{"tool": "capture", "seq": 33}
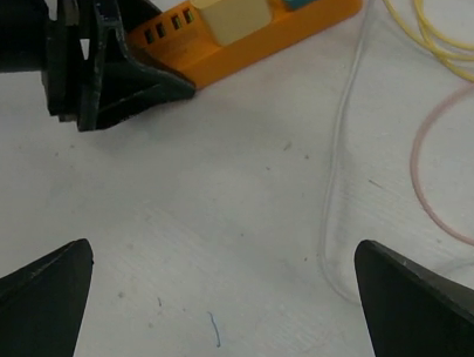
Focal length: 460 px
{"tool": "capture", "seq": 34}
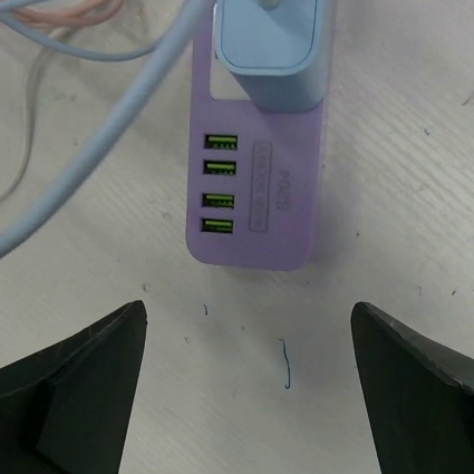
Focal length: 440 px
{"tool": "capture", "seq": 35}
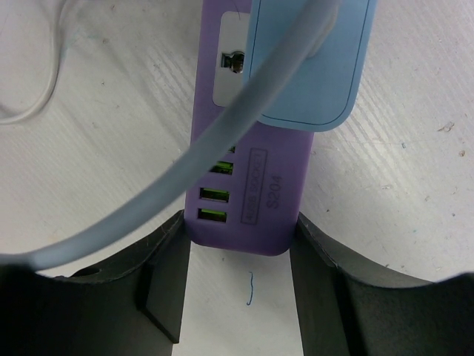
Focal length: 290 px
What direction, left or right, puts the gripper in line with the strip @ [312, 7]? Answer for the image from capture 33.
right
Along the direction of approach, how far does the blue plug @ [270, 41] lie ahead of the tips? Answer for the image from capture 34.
approx. 3.1 centimeters
